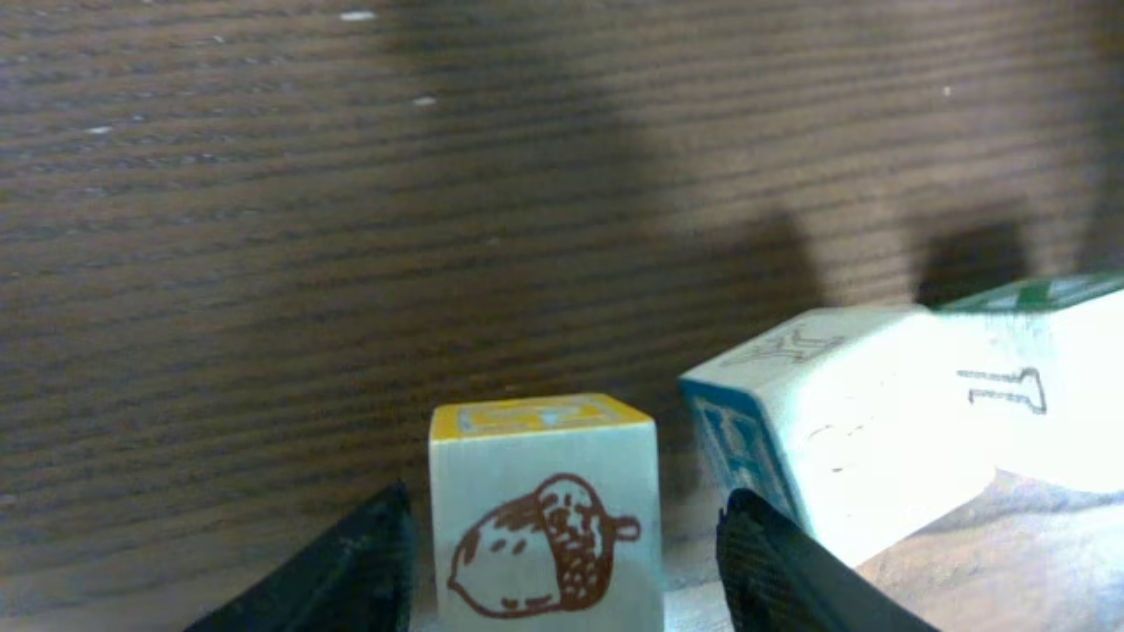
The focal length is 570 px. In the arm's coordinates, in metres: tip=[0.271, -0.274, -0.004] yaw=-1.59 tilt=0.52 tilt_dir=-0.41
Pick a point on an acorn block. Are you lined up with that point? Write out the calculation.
Acorn block: pixel (547, 517)
Where the gripper would land: (560, 518)
Error right in the image ≈ -0.007 m
Error up in the image ≈ 0.007 m
Image right, in the arm's axes = (cos(yaw), sin(yaw)) = (cos(-1.59), sin(-1.59)) = (-0.019, -1.000)
Image up, in the arm's axes = (-sin(yaw), cos(yaw)) = (1.000, -0.019)
Move = error right · image right + error up · image up = -0.007 · (-0.019, -1.000) + 0.007 · (1.000, -0.019) = (0.007, 0.007) m
Goal = tip + move = (0.271, -0.274) + (0.007, 0.007) = (0.278, -0.267) m
Distance to move = √(0.007² + 0.007²) = 0.010 m
Lined up (within 0.02 m)? 0.010 < 0.02, so yes
